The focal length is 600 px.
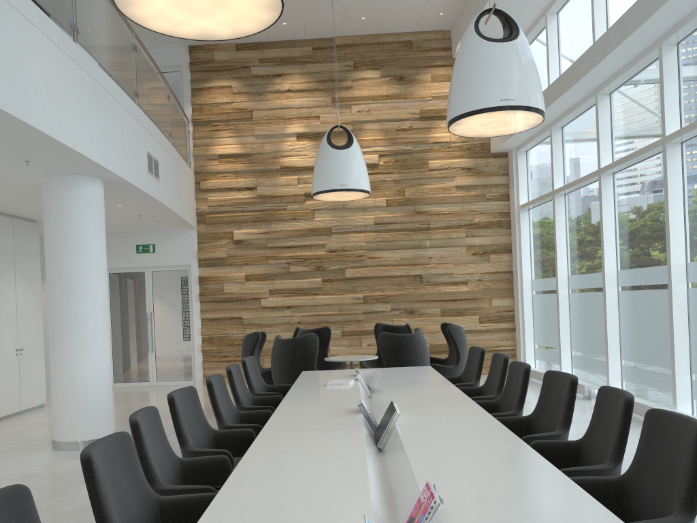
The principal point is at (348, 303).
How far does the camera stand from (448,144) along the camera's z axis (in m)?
11.7

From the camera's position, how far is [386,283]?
11.8m

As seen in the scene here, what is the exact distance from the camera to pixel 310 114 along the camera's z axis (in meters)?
11.8

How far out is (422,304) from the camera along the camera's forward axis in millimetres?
11748

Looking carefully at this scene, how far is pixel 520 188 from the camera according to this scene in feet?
37.2

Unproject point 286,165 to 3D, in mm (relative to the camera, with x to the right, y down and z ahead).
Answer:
(-1204, -2688, 11802)

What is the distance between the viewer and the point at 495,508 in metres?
2.24

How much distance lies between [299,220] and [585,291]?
545cm

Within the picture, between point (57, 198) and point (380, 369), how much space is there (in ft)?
13.4

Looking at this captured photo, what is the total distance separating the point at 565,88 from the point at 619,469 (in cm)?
666

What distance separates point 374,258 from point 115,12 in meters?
6.30

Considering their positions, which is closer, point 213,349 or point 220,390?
point 220,390

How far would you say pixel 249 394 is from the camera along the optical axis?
5928mm

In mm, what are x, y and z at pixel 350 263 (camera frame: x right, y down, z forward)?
(46, -769, 11772)

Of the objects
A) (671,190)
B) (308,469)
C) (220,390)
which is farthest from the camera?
(671,190)

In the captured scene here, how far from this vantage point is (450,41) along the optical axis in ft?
38.3

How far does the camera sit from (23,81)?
4908mm

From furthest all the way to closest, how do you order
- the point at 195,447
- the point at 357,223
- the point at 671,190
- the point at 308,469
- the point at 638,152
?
the point at 357,223, the point at 638,152, the point at 671,190, the point at 195,447, the point at 308,469

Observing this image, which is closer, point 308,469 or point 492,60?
point 308,469

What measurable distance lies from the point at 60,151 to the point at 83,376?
247 cm

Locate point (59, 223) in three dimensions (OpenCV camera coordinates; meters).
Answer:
(-3.22, -0.89, 6.72)

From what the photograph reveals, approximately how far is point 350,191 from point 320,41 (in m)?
4.83

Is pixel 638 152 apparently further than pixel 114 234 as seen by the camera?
No
